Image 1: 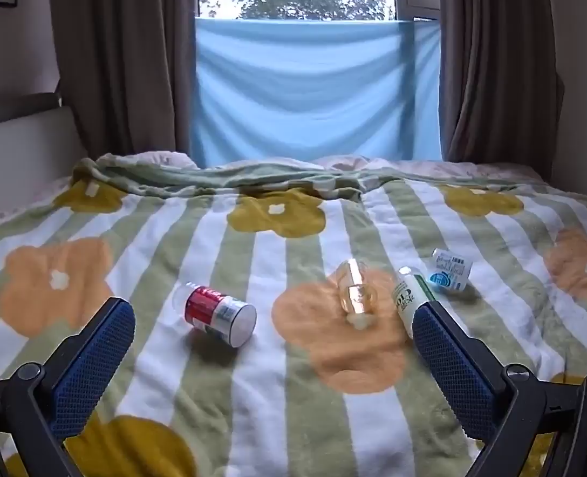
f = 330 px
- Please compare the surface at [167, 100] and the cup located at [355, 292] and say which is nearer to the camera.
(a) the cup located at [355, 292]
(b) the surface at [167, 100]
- a
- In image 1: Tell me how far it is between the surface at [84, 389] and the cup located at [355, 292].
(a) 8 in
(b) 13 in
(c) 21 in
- c
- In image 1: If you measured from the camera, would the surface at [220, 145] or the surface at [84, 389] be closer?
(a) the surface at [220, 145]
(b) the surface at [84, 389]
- b
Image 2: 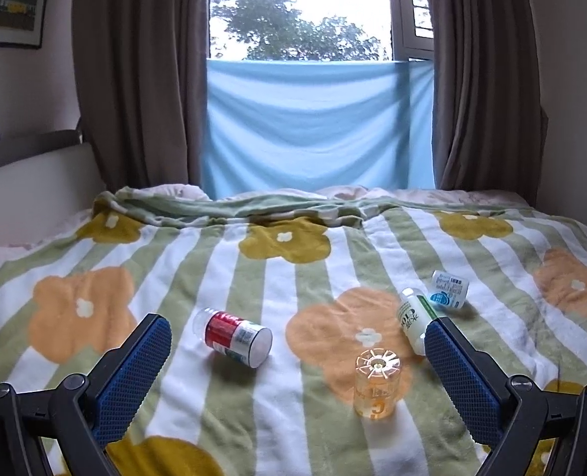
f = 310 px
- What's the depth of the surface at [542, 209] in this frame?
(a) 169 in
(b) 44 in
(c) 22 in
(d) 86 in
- b
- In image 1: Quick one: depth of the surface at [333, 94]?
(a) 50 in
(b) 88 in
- a
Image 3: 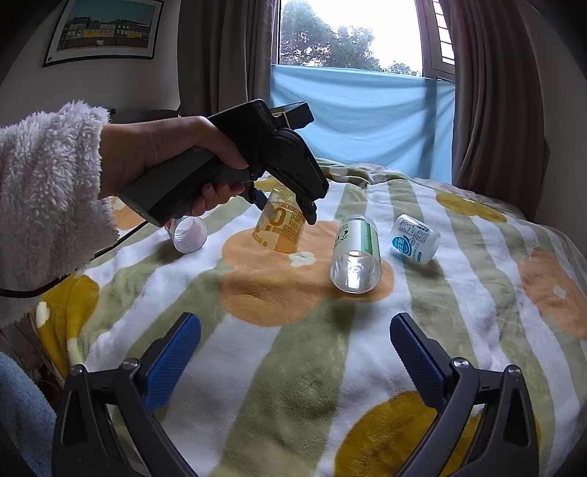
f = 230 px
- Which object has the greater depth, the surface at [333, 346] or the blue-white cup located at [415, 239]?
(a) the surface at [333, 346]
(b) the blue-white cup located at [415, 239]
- b
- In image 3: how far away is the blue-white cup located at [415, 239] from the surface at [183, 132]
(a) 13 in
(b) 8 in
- a
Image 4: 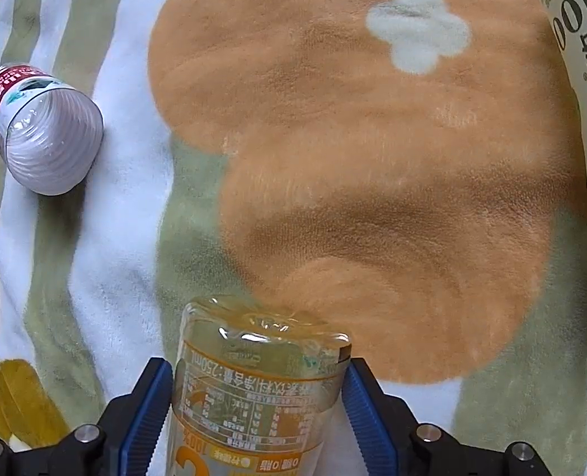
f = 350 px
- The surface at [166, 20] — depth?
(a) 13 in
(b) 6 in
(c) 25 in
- b
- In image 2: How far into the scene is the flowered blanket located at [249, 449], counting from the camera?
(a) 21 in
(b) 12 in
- b
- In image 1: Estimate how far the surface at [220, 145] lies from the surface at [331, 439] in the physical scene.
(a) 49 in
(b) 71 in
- a
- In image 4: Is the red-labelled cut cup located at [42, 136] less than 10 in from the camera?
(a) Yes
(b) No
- a
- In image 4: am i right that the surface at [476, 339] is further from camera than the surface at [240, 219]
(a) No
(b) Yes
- a
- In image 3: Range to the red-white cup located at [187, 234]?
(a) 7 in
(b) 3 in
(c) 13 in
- c
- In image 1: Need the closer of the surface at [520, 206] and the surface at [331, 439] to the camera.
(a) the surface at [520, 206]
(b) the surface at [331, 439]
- b
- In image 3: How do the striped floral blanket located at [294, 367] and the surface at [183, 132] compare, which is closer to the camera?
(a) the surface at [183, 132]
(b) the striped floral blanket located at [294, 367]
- a
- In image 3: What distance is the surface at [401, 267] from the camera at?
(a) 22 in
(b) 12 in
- b
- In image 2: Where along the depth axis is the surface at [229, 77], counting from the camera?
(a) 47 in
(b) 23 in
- a
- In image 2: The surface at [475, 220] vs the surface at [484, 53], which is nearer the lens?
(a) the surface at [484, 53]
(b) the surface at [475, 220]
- b
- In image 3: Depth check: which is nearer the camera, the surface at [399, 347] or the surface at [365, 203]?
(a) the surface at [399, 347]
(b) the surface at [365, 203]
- a
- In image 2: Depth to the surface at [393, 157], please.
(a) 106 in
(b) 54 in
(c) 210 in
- b
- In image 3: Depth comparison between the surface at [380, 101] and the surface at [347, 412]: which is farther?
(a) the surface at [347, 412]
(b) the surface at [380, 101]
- b
